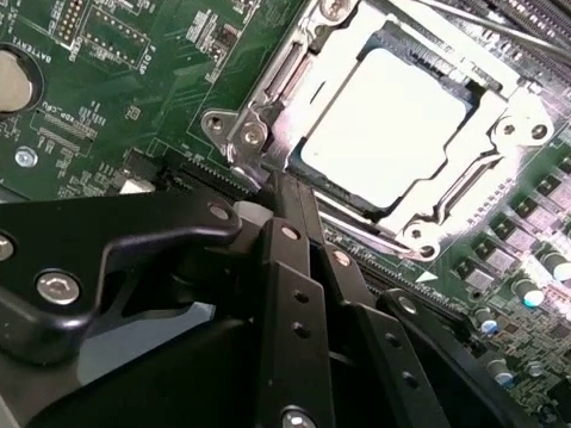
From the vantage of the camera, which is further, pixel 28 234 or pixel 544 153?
pixel 544 153

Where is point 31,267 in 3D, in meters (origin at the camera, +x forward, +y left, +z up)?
(0.069, 0.039, -0.008)

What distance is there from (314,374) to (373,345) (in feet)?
0.065

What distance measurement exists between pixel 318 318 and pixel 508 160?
0.375 ft

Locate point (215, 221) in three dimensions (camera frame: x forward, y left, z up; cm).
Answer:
(10.8, 1.6, -0.2)

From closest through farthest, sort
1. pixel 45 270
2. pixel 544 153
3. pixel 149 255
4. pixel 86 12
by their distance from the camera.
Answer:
pixel 45 270, pixel 149 255, pixel 86 12, pixel 544 153

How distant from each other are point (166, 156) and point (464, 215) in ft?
0.360

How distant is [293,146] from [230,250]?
0.196ft

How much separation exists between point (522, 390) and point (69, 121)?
8.91 inches

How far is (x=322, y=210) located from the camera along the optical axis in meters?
0.175

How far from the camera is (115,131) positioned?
16.1 centimetres

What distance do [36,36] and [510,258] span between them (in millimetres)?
182

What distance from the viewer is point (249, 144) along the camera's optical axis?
0.518 feet

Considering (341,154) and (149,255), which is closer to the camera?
(149,255)

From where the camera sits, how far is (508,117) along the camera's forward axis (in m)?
0.157

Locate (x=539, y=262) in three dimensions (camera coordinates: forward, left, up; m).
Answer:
(0.190, -0.098, -0.019)

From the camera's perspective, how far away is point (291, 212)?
0.436 feet

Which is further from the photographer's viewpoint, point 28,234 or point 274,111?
point 274,111

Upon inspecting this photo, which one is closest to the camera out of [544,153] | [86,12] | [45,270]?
[45,270]

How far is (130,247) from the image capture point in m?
0.087

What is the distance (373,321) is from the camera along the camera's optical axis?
9.6cm

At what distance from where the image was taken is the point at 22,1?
14.2 cm

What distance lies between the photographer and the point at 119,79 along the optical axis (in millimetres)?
153
